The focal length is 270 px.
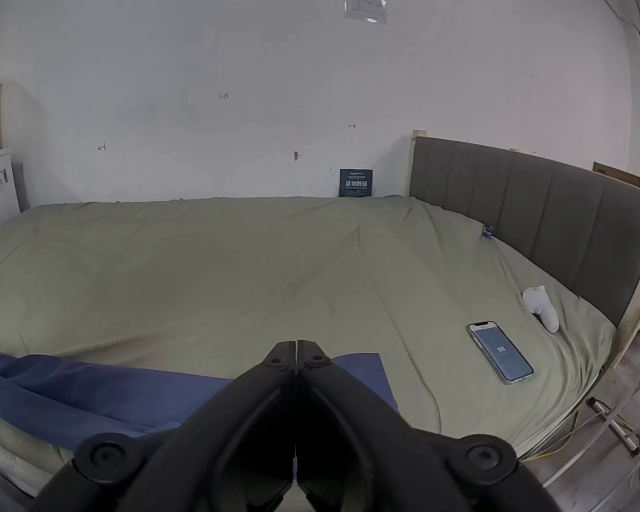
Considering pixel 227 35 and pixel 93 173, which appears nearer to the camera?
pixel 227 35

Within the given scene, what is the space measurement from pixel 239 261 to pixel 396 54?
1261mm

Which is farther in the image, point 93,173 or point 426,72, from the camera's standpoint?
point 426,72

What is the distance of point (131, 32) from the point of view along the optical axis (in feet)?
2.520

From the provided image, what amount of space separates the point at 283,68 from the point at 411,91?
0.662m

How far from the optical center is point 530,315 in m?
0.469

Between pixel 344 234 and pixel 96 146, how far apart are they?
4.145 feet

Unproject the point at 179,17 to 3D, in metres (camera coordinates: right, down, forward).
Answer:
(-0.623, -1.076, 0.804)

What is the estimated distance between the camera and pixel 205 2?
80.0 cm

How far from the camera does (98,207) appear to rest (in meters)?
0.923

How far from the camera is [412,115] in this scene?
4.110 ft

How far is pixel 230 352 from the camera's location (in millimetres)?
382

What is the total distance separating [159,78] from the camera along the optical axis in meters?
0.919

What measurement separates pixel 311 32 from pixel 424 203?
940 mm

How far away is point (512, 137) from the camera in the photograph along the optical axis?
4.706ft

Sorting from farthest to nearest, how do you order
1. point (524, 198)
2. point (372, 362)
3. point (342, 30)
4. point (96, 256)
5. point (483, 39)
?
point (483, 39) → point (342, 30) → point (524, 198) → point (96, 256) → point (372, 362)

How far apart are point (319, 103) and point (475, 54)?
1.041 meters

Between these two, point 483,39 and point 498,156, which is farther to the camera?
point 483,39

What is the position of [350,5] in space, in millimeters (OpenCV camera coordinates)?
(178, -1191, 941)

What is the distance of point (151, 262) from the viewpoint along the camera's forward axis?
22.70 inches

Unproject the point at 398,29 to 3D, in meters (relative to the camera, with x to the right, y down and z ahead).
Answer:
(0.433, -1.128, 1.033)

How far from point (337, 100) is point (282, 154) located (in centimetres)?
37.3

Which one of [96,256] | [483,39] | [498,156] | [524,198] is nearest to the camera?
[96,256]
